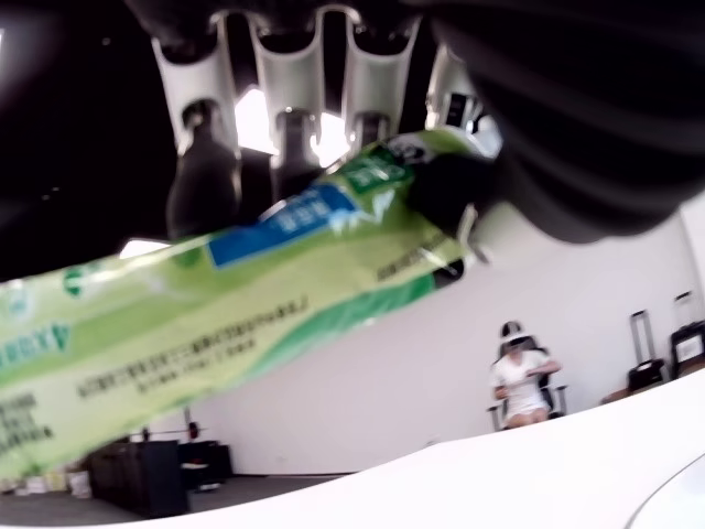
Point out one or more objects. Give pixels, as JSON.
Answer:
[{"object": "person", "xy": [523, 380]}]

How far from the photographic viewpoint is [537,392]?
9.238 ft
